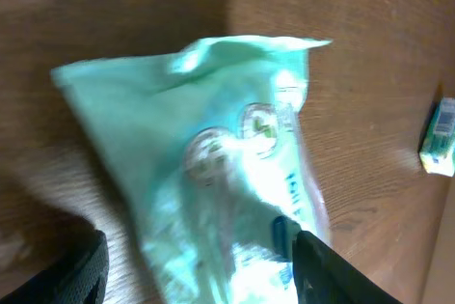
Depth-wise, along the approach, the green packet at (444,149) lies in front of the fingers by 23 cm.
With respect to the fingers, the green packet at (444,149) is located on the right.
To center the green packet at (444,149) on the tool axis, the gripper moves 27 cm right and 8 cm down.
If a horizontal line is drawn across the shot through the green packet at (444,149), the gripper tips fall below it.
